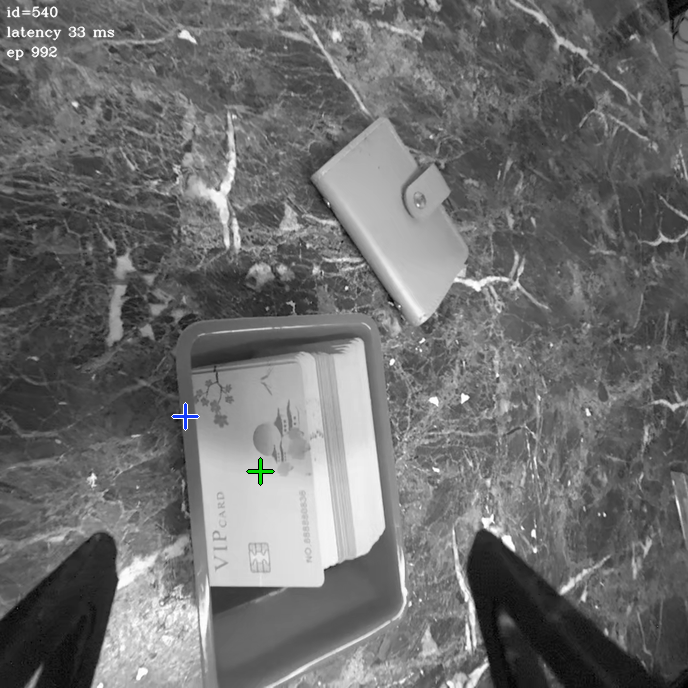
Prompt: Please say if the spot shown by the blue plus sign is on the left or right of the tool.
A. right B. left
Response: B. left

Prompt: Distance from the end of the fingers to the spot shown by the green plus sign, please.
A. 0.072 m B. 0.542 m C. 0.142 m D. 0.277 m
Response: A. 0.072 m

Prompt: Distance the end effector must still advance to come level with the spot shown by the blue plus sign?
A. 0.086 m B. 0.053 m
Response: B. 0.053 m

